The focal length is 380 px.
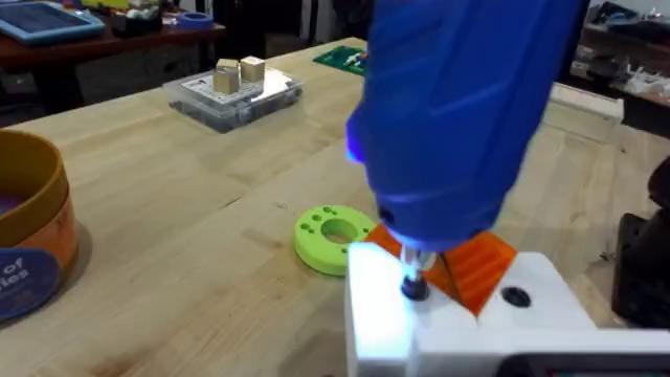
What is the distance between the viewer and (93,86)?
2237 mm

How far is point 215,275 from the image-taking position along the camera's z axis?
0.34 meters

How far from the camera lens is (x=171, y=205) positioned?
16.25 inches

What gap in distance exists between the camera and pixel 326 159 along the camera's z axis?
1.735 feet

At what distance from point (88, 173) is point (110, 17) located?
112.0 cm

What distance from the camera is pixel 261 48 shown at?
208.4 centimetres

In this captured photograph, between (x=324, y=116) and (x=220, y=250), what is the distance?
0.33m

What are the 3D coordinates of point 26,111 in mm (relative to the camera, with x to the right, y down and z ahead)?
(-1572, -416, 1961)

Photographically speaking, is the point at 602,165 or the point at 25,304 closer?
the point at 25,304

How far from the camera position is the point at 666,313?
351 millimetres

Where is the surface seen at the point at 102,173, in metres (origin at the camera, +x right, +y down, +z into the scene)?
(-0.267, -0.022, 0.442)

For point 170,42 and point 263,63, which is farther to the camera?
point 170,42

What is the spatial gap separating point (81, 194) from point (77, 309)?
156 millimetres

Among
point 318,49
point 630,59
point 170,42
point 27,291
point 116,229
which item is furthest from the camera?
point 630,59

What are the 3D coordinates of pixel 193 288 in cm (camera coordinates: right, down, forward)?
(-12.1, 8.4, 33.2)

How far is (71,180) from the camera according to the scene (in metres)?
0.43

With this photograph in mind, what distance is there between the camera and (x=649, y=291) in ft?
1.22

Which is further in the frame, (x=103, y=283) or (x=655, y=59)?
(x=655, y=59)

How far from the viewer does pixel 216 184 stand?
1.486ft

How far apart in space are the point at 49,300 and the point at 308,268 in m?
0.21

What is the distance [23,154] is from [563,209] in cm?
60.3

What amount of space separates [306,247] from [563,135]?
1.894 ft

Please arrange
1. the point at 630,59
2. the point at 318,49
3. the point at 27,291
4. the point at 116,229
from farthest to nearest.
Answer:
the point at 630,59 > the point at 318,49 > the point at 116,229 > the point at 27,291
